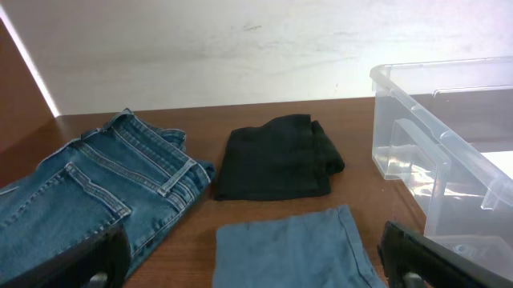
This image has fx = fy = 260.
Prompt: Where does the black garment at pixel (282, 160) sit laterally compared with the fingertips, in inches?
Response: right by 1.5

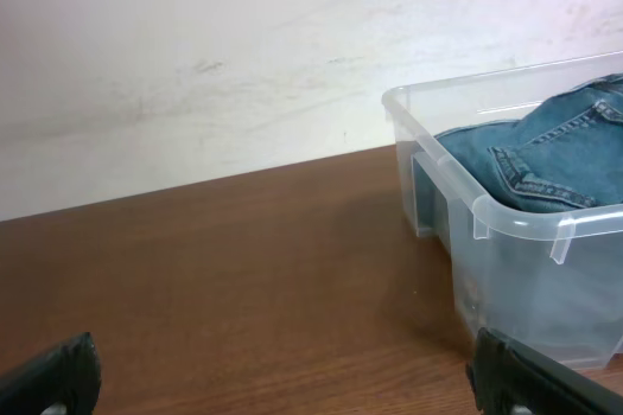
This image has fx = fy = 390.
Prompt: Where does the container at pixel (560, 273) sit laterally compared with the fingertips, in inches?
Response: right by 5.9

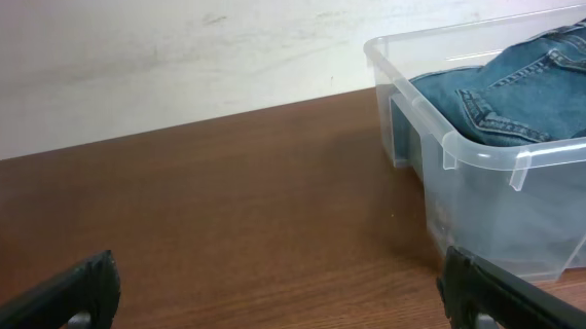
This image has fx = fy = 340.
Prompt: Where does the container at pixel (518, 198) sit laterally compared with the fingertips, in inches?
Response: right by 5.9

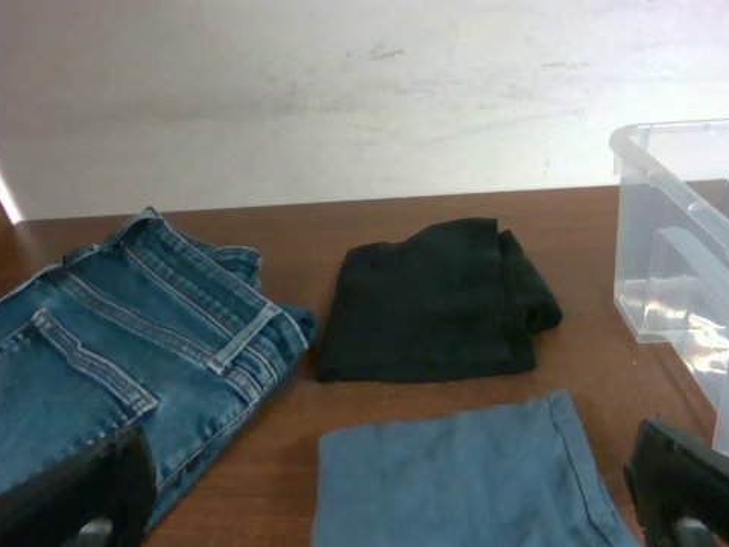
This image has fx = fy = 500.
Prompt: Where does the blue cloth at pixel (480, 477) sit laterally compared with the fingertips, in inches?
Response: right by 1.6

